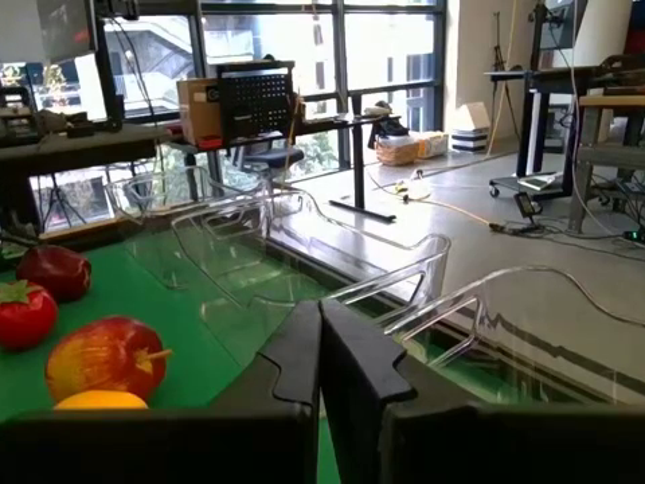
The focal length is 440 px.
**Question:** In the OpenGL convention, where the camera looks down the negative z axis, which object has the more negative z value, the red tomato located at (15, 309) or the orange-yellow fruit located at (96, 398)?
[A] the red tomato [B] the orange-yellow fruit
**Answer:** A

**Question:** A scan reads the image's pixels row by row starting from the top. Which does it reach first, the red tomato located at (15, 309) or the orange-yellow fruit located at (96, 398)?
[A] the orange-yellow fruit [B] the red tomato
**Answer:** B

